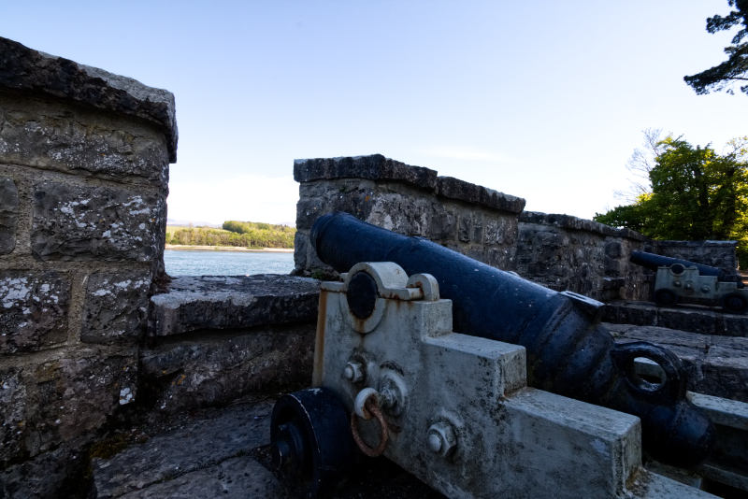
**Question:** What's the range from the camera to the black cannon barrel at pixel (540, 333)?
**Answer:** ~1.36 m

